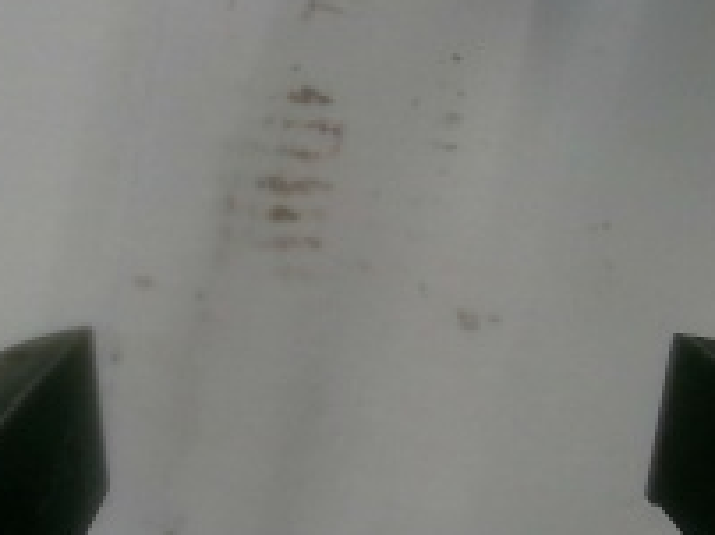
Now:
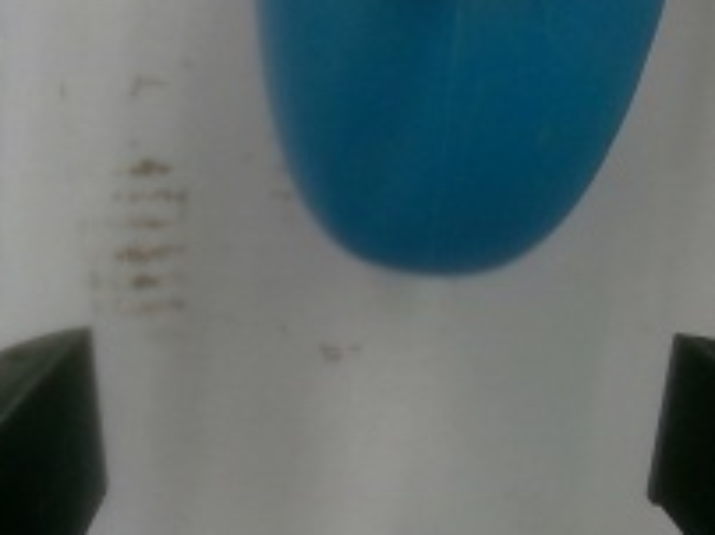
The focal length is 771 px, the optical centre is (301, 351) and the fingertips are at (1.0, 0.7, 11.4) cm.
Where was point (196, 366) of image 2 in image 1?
[321, 313]
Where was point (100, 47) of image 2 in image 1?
out of view
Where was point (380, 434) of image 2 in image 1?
[505, 413]
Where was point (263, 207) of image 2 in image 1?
[423, 156]
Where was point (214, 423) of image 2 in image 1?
[329, 377]
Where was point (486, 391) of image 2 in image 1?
[628, 382]
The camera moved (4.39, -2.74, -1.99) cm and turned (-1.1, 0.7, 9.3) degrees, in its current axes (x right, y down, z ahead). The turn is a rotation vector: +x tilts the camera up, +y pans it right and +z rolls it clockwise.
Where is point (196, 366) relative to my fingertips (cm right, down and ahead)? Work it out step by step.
Same point in image 1: (321, 313)
Lens distortion: small
Corrected for the turn = (321, 313) rotated by (1.1, -0.7, -9.3) degrees = (304, 296)
Parallax in x = 304 − 196 = 108 px
Pixels from centre = 304 − 301 = 3 px
Depth = (focal length × move right − pixels from centre × move ahead) ÷ parallax = (771 × 4.39 − 3 × (-1.99)) ÷ 108 = (3384.69 − (-5.97)) ÷ 108 = 3390.66 ÷ 108 = 31.4 cm
Right of the camera = (x − centre x) × depth ÷ focal length = (196 − 301) × 31.4 ÷ 771 = -4.3 cm
Down from the camera = (y − centre y) × depth ÷ focal length = (366 − 351) × 31.4 ÷ 771 = 0.6 cm
Offset = (right, down, depth) − fingertips = (-4.3, 0.6, 31.4) − (1.0, 0.7, 11.4) = (-5.3, -0.1, 20.0) cm
Would closing now pinch that exact spot? no
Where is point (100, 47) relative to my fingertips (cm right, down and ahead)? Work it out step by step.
Same point in image 1: out of view, so can't triangulate
Estimated depth ≈ 30.6 cm
Right of the camera = (x − centre x) × depth ÷ focal length = (100 − 301) × 30.6 ÷ 771 = -8.0 cm
Down from the camera = (y − centre y) × depth ÷ focal length = (47 − 351) × 30.6 ÷ 771 = -12.1 cm
Offset = (right, down, depth) − fingertips = (-8.0, -12.1, 30.6) − (1.0, 0.7, 11.4) = (-9.0, -12.8, 19.2) cm
Would closing now pinch that exact spot? no
